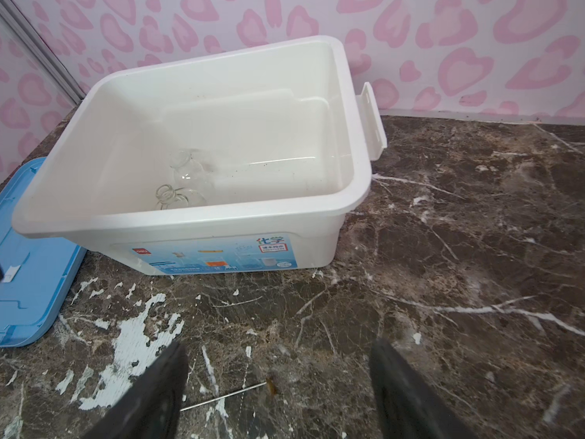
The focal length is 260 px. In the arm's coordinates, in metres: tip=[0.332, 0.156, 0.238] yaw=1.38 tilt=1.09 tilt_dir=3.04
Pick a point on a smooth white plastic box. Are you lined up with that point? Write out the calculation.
Smooth white plastic box: at (274, 122)
Going straight down, the gripper lands at: (313, 387)
Error right in the picture ≈ -0.022 m
Error up in the picture ≈ 0.309 m
Picture right, in the arm's axes = (cos(yaw), sin(yaw)) = (cos(1.38), sin(1.38)) = (0.190, 0.982)
Picture up, in the arm's axes = (-sin(yaw), cos(yaw)) = (-0.982, 0.190)
Move = error right · picture right + error up · picture up = -0.022 · (0.190, 0.982) + 0.309 · (-0.982, 0.190) = (-0.308, 0.037) m
Target = tip + move = (0.332, 0.156) + (-0.308, 0.037) = (0.024, 0.193) m
Length of the move = √((-0.308)² + 0.037²) = 0.310 m
Lined up (within 0.02 m)? 0.310 ≥ 0.02, so no
